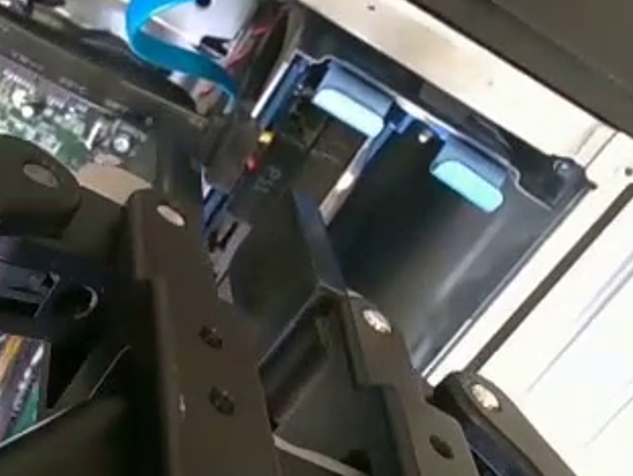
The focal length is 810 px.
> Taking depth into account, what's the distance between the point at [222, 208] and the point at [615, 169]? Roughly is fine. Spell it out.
three inches
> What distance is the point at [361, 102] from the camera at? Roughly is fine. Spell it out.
seven inches
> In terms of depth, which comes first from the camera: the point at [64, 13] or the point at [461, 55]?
the point at [461, 55]
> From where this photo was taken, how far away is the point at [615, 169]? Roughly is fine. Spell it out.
seven inches
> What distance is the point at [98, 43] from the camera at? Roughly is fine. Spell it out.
twelve inches
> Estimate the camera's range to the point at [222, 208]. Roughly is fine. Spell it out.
eight inches
